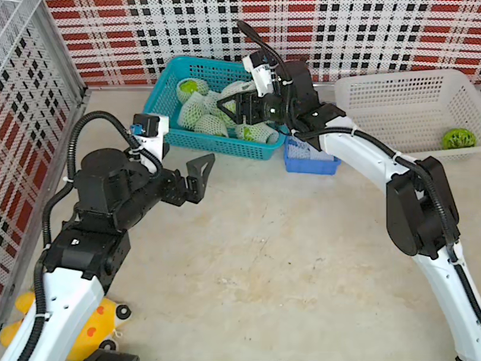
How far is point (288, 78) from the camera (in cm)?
79.3
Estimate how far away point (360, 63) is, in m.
1.253
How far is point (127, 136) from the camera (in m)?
0.616
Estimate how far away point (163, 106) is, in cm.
111.4
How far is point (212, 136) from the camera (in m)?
1.017
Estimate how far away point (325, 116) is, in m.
0.778
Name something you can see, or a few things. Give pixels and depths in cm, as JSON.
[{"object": "green custard apple", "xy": [453, 138], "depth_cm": 103.1}]
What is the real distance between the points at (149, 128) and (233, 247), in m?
0.412
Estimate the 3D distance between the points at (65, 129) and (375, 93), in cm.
85.4
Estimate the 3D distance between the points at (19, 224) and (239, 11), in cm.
72.1
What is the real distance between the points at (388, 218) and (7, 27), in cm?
71.8
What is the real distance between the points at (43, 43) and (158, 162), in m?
0.666
